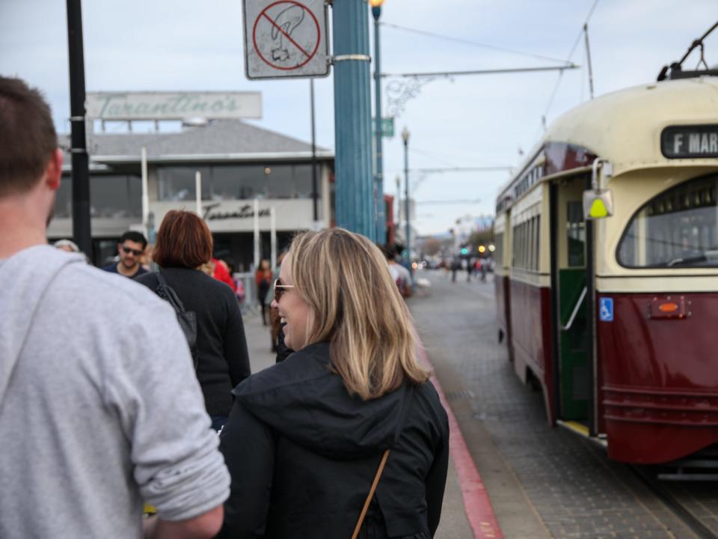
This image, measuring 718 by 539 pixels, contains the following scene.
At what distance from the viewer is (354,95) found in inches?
226

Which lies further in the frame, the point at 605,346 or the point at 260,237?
the point at 260,237

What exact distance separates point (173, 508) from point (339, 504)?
2.10 ft

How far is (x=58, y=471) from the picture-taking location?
59.0 inches

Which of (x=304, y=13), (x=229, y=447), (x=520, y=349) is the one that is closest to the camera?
(x=229, y=447)

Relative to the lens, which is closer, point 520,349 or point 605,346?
point 605,346

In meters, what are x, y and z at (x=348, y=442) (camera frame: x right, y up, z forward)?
(-0.03, -0.40, 2.05)

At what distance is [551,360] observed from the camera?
770 centimetres

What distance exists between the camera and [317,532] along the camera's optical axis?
210 centimetres

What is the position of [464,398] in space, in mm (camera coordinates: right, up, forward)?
(1392, -1709, 11750)

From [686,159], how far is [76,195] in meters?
4.70

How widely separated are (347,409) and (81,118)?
5778 millimetres

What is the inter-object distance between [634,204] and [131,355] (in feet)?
18.0

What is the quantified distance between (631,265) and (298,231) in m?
3.95

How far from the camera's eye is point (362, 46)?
569 cm

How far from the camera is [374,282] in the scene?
2250 mm

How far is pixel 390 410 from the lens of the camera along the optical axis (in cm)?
214

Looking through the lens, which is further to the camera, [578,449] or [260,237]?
[260,237]

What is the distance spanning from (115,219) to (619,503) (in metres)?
38.7

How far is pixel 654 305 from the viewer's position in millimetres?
6152

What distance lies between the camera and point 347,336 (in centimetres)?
218

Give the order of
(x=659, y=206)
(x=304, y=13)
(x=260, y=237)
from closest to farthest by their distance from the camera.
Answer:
(x=304, y=13) < (x=659, y=206) < (x=260, y=237)

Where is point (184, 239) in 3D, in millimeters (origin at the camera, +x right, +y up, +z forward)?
(-837, 145, 4254)
